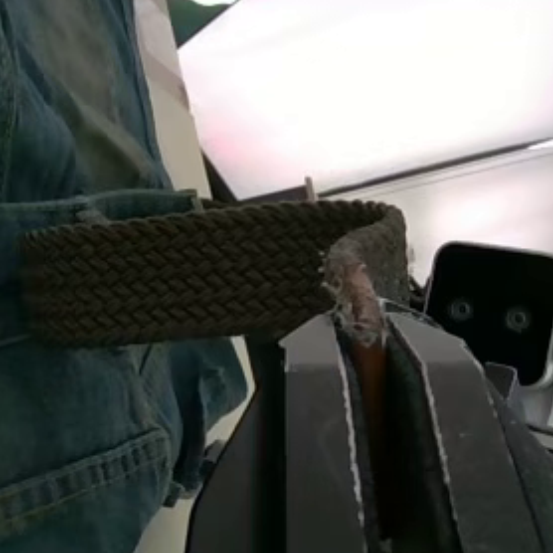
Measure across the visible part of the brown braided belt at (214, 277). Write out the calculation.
True size ≈ 3.3 cm
Edges: (212, 205), (216, 334)
Size in the image = √((216 − 212)² + (334 − 205)²) = 129 px
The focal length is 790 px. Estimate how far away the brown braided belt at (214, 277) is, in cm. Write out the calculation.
Depth = focal length × true size ÷ size in the image = 790 × 3.3 ÷ 129 = 20.2 cm
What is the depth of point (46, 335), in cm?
24.5
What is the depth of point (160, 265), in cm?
21.3
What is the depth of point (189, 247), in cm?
20.4
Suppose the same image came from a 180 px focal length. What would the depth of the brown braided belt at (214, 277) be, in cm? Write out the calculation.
Depth = focal length × true size ÷ size in the image = 180 × 3.3 ÷ 129 = 4.6 cm
